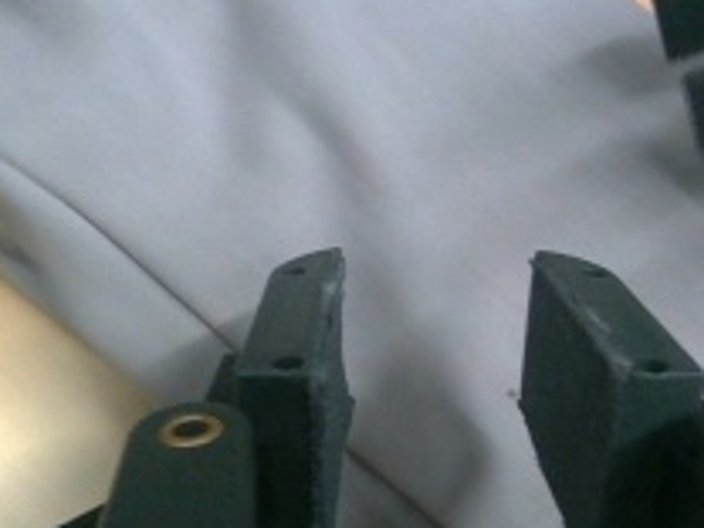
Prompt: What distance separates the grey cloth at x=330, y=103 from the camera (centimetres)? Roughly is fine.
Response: From where the picture was taken, the grey cloth at x=330, y=103 is about 19 centimetres away.

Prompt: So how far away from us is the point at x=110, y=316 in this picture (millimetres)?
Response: Seen from the camera, the point at x=110, y=316 lies at a depth of 145 millimetres.

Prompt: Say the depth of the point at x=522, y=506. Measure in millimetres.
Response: The range from the camera to the point at x=522, y=506 is 132 millimetres.

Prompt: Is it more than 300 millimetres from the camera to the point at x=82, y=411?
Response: nope

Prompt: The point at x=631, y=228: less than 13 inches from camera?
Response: yep

